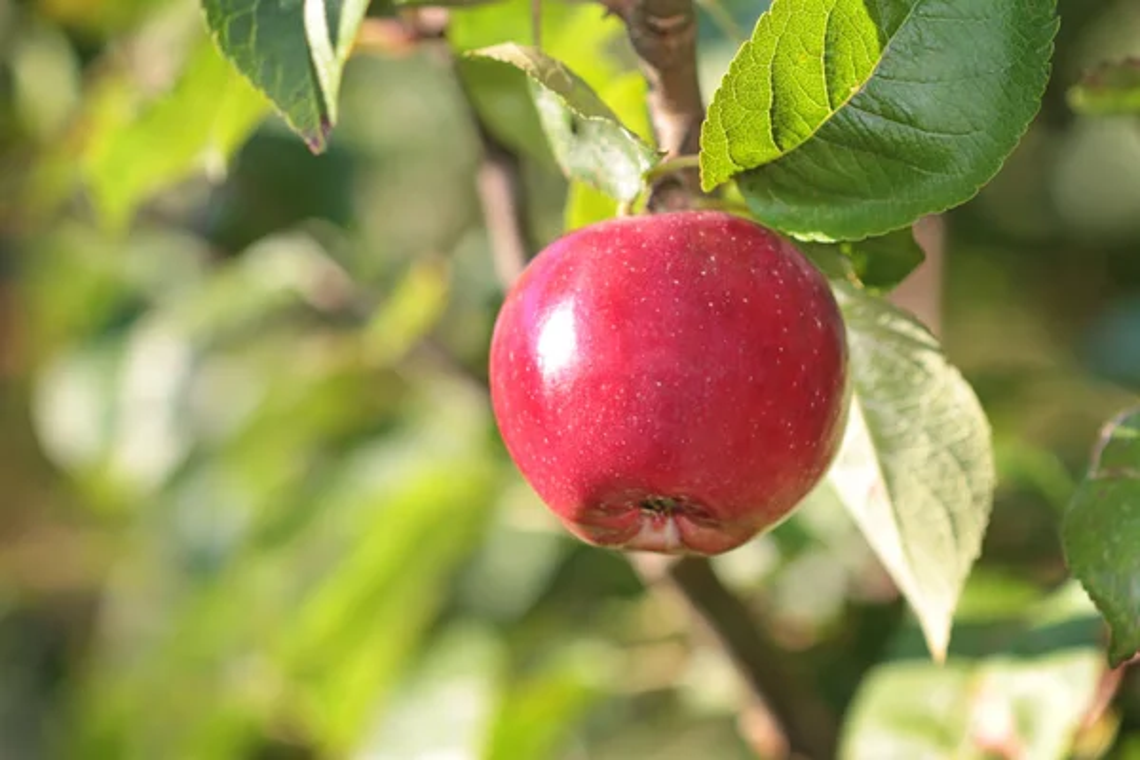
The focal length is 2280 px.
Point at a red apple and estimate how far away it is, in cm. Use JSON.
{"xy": [669, 379], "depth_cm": 44.6}
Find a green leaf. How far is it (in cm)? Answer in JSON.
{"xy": [914, 458], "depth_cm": 51.0}
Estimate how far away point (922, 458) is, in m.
0.51
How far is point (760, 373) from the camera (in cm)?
45.1
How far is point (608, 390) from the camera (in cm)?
45.0
